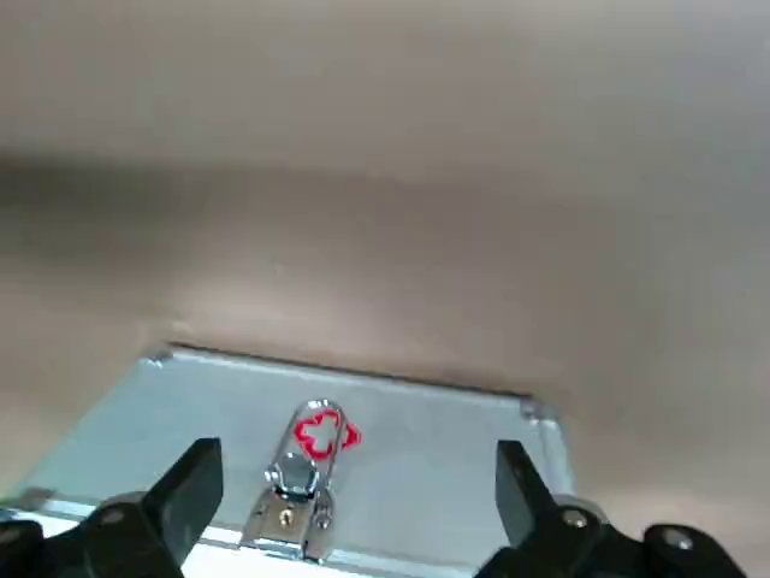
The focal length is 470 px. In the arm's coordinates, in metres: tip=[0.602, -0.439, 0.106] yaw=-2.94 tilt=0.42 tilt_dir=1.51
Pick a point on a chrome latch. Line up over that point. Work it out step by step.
Chrome latch: pixel (292, 514)
Where the gripper would land: (396, 289)
Error right in the image ≈ -0.029 m
Error up in the image ≈ -0.041 m
Image right, in the arm's axes = (cos(yaw), sin(yaw)) = (cos(-2.94), sin(-2.94)) = (-0.980, -0.200)
Image up, in the arm's axes = (-sin(yaw), cos(yaw)) = (0.200, -0.980)
Move = error right × image right + error up × image up = -0.029 × (-0.980, -0.200) + (-0.041) × (0.200, -0.980) = (0.020, 0.046) m
Goal = tip + move = (0.602, -0.439) + (0.020, 0.046) = (0.622, -0.393) m
Length of the move = √(0.020² + 0.046²) = 0.050 m
Lined up before moving (within 0.02 m)? 0.050 ≥ 0.02, so no
